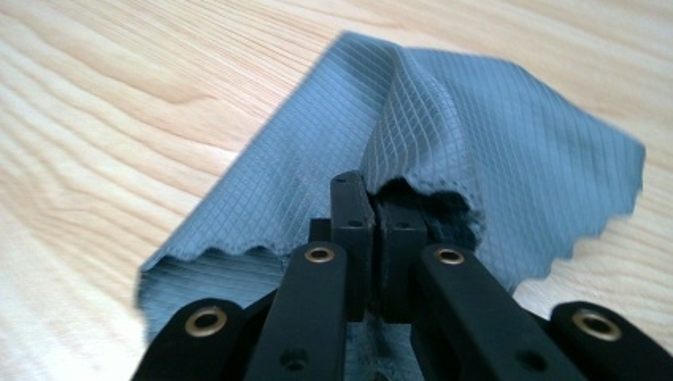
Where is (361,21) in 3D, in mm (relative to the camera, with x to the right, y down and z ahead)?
(14, -93, 187)

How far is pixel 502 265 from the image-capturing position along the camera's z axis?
0.10 metres

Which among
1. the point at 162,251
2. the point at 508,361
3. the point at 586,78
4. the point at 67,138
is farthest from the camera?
the point at 586,78

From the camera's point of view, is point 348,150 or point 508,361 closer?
point 508,361

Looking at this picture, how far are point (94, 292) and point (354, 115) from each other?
0.381 ft

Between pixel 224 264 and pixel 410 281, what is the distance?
0.176 feet

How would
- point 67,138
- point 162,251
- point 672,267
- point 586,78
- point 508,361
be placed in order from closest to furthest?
point 508,361, point 162,251, point 672,267, point 67,138, point 586,78

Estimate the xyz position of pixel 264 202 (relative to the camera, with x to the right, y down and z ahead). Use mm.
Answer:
(-23, 4, 112)

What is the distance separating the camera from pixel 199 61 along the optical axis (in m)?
0.17

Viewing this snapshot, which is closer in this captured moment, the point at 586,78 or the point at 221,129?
the point at 221,129

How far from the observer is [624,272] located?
0.12 m

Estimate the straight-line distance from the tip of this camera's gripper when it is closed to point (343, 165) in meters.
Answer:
0.03

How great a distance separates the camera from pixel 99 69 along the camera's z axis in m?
0.16

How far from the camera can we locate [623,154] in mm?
125

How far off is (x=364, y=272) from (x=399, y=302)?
1.1 cm

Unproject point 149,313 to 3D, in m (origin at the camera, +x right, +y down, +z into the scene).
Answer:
(-0.057, 0.038, 0.106)

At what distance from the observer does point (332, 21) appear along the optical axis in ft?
0.61

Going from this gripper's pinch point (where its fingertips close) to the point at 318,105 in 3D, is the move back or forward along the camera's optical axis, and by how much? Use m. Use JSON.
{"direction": "forward", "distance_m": 0.041}

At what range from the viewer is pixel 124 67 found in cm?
16.5

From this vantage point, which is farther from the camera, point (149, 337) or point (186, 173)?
point (186, 173)

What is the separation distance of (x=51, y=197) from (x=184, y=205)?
1.99 inches

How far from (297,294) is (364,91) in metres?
0.11

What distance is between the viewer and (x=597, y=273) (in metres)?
0.12

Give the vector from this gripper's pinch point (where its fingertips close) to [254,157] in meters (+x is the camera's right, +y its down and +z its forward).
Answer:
(-0.038, -0.020, 0.013)

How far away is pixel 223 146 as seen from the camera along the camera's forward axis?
0.468ft

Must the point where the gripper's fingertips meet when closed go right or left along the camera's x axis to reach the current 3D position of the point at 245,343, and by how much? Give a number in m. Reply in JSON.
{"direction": "left", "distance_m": 0.024}

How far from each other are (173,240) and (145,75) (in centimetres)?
10.2
